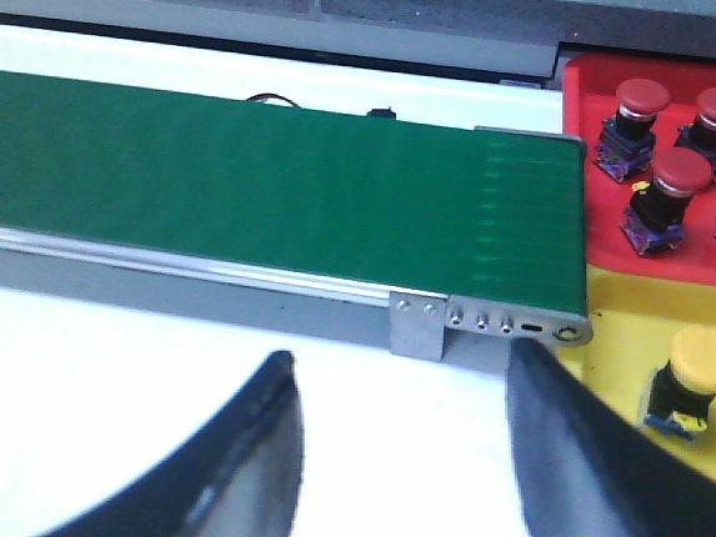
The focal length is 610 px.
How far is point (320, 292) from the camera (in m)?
0.358
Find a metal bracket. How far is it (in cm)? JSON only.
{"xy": [415, 312], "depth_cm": 35.6}
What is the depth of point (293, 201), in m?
0.391
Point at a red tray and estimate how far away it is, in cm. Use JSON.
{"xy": [592, 78], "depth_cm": 56.8}
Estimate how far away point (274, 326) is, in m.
0.414
